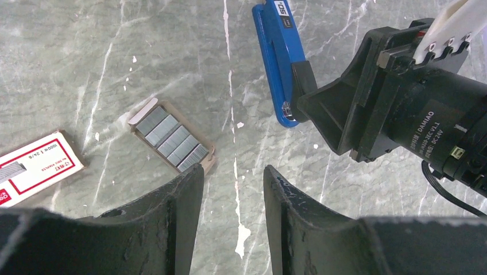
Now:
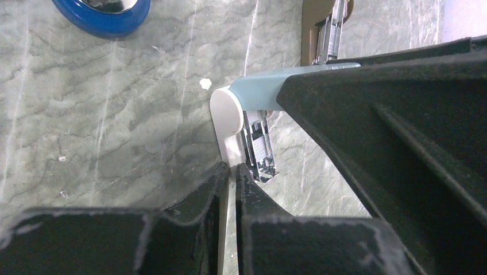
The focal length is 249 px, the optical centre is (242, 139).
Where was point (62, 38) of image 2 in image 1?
[276, 127]
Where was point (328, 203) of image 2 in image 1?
hidden
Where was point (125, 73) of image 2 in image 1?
[290, 139]
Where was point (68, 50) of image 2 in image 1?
[276, 130]
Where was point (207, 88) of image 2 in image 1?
[316, 148]
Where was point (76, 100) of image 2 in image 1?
[275, 146]
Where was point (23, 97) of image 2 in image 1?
[264, 143]
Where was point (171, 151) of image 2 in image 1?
[300, 171]
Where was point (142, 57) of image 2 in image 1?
[295, 134]
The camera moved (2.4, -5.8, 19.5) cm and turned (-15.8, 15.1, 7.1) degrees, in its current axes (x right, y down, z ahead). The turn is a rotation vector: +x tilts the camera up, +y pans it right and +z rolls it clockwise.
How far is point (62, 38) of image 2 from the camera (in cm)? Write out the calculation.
Match in image 1: (276, 127)
Lens distortion: small
Corrected for the turn = (276, 127) rotated by (15.8, -15.1, -7.1) degrees = (203, 55)
Parallax in x = 203 - 62 = 141 px
Pixels from centre = 203 - 242 = -39 px
Depth = (focal length × move right - pixels from centre × move ahead) / parallax = (249 × 2.4 - (-39) × 19.5) / 141 = (597.6 - (-760.5)) / 141 = 1358.1 / 141 = 9.6 cm
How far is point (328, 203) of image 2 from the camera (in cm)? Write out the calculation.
Match in image 1: hidden, so can't triangulate
Depth by eye ≈ 24.1 cm
